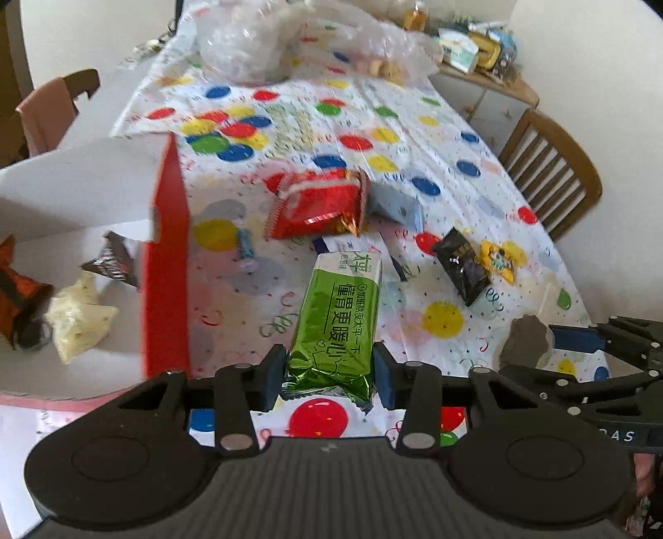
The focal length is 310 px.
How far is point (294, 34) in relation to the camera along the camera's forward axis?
1.348 ft

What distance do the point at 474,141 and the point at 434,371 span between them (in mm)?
546

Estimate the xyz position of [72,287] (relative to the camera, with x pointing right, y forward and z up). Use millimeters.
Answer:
(-210, 191, -10)

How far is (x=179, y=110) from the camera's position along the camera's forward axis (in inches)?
15.19

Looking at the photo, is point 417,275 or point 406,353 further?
point 417,275

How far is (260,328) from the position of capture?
0.797ft

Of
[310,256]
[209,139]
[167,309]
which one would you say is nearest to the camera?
[167,309]

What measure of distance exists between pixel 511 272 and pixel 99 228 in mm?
451

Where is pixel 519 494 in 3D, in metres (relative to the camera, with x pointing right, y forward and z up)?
(0.035, 0.038, -0.040)

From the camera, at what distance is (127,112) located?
0.356m

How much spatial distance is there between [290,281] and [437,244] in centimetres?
15.5

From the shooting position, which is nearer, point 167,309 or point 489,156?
point 167,309

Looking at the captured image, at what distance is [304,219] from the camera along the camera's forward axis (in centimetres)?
27.9

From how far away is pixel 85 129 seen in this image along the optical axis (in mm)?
341

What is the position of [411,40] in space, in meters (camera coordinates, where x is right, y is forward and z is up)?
(0.164, 0.469, 0.467)

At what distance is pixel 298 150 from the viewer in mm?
372

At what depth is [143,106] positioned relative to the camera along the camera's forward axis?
37.6cm

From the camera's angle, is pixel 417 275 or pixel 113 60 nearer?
pixel 417 275

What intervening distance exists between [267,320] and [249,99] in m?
0.368

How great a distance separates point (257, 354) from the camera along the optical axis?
0.231 metres

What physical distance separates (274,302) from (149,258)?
0.407 ft

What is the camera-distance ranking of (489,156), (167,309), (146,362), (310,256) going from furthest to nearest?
(489,156) > (310,256) > (167,309) > (146,362)

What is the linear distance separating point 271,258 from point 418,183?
0.734 ft
